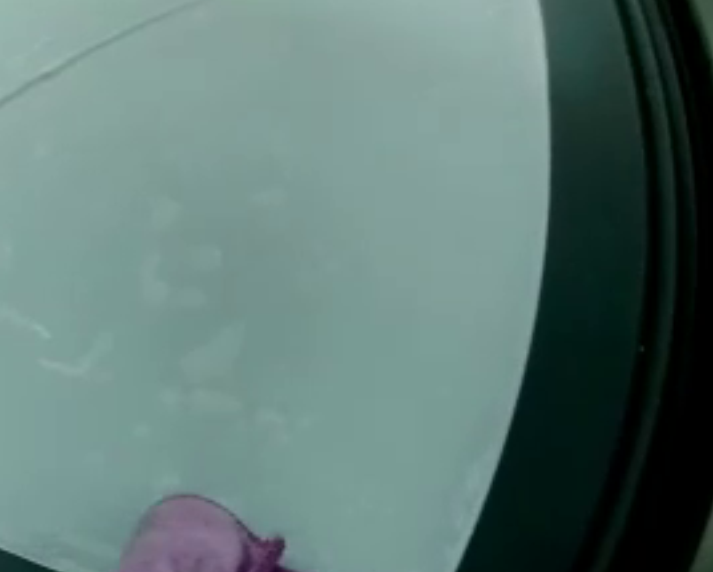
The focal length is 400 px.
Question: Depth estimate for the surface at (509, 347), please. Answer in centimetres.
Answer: 17.3 cm

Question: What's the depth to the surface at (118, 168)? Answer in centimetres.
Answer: 14.4 cm

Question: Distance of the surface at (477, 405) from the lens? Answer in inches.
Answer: 6.5 in

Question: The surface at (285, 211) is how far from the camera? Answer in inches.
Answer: 6.2 in

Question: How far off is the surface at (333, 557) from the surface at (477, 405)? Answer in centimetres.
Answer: 8.1 cm

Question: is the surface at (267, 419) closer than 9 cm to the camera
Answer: no

